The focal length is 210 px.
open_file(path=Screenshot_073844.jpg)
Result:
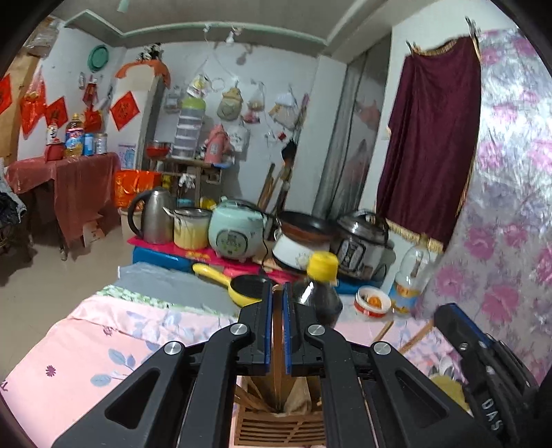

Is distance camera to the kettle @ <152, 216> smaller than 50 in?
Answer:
yes
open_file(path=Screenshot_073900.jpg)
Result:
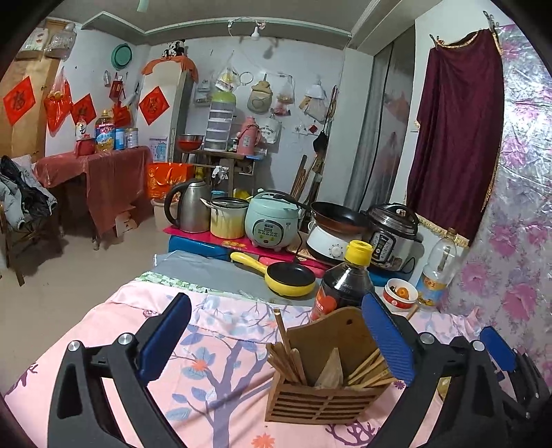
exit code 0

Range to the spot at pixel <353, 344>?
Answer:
I'd estimate 9.5 in.
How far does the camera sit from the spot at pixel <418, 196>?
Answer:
Estimated at 32.9 in.
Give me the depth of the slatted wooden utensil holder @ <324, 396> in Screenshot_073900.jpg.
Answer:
Maybe 7.9 in.
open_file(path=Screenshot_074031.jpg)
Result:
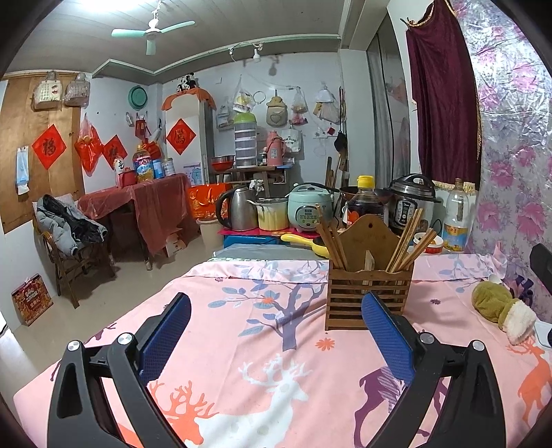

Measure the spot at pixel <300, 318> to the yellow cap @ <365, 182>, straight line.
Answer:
Estimated: 11.1 in.
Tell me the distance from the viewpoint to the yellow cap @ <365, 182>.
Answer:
It's roughly 14.2 in from the lens.
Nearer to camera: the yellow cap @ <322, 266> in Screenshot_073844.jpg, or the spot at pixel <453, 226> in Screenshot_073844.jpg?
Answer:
That would be the yellow cap @ <322, 266> in Screenshot_073844.jpg.
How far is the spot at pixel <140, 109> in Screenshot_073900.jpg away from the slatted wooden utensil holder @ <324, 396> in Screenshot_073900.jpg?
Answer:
About 103.7 in apart.
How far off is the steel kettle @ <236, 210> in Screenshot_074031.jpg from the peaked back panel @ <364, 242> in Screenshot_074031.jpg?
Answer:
I get 30.9 in.
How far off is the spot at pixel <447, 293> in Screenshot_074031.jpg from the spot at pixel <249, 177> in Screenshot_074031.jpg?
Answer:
The distance is about 82.0 in.
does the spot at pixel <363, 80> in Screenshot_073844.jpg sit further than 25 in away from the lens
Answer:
yes
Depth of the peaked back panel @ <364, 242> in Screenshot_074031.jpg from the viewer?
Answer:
Its depth is about 14.1 in.
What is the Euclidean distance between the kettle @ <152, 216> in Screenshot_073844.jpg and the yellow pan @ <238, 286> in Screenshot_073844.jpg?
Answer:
Estimated: 18.9 in.
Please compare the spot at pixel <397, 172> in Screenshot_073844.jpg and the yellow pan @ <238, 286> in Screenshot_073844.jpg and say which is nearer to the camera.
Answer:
That would be the yellow pan @ <238, 286> in Screenshot_073844.jpg.
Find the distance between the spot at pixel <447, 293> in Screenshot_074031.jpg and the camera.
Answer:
About 14.9 in.
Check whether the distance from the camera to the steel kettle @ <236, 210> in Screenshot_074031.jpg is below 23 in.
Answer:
no
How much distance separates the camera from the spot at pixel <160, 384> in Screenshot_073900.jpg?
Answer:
Roughly 9.3 in.
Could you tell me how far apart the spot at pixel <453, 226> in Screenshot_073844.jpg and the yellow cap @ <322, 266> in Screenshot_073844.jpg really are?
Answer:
~22.8 in
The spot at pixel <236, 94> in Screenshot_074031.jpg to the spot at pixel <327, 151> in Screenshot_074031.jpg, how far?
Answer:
roughly 51.3 in
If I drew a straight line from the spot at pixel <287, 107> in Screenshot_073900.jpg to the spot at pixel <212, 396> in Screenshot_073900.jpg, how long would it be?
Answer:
It's about 91.7 in.
